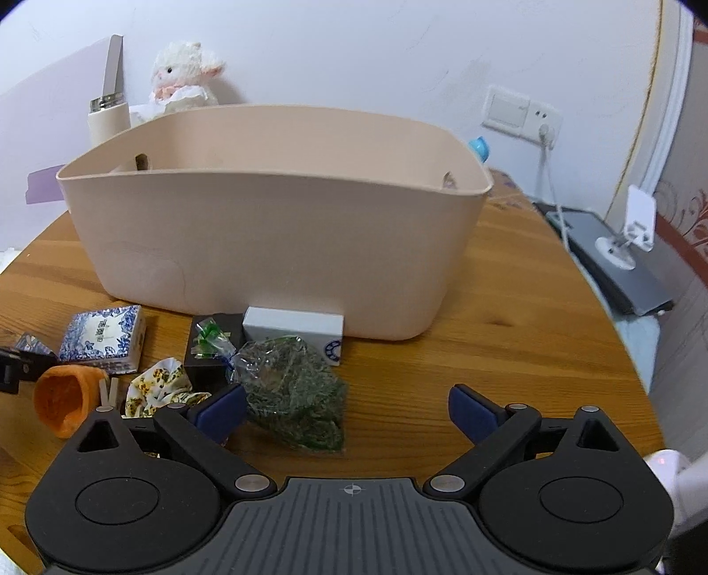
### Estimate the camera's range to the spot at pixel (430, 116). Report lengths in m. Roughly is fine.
about 0.54 m

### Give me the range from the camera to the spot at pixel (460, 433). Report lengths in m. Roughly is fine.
about 0.18 m

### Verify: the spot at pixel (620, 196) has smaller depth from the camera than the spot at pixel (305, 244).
no

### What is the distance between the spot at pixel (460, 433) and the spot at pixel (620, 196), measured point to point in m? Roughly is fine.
about 0.79 m

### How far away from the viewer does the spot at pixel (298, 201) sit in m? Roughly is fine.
about 0.14 m

